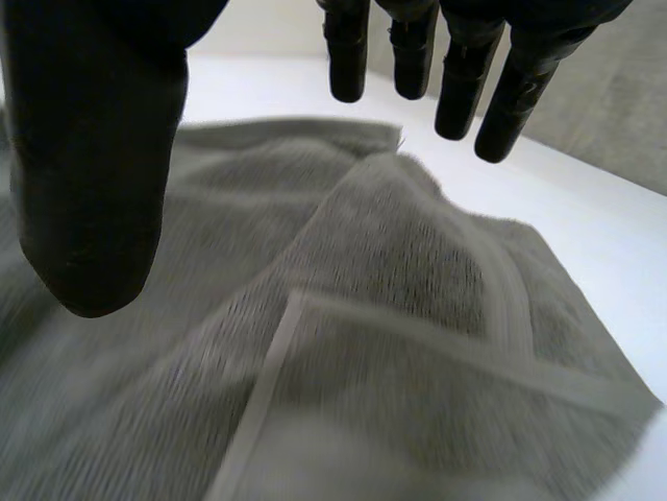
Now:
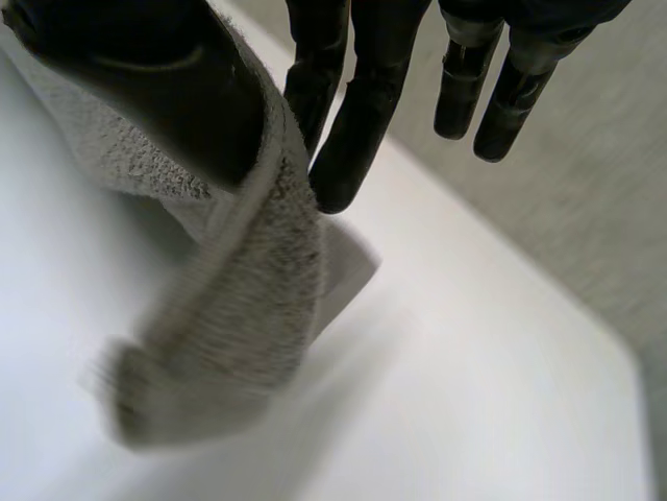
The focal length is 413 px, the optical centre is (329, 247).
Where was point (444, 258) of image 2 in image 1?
out of view
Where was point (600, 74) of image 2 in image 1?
out of view
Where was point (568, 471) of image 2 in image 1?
out of view
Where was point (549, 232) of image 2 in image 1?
out of view
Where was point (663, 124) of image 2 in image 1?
out of view
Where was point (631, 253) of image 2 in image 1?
out of view
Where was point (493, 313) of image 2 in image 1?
out of view
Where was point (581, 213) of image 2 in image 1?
out of view
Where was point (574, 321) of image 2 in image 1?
out of view
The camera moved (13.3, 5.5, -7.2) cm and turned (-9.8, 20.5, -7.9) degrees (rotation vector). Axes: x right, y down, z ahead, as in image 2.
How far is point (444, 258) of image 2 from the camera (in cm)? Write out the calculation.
In image 1: out of view, so can't triangulate
Estimated depth ≈ 54.9 cm
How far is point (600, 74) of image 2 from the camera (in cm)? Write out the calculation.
In image 1: out of view, so can't triangulate
Estimated depth ≈ 55.7 cm
